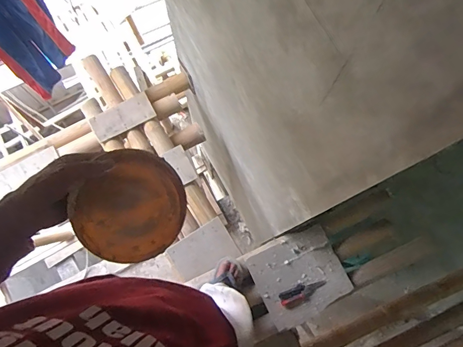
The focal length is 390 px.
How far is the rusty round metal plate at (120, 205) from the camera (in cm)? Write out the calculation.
Edge pixels: (67, 205), (186, 205)
Real size ≈ 16.1 cm
Size in the image = 186 - 67 = 119 px
Depth = focal length · real size / size in the image = 390 · 16.1 / 119 = 52.8 cm
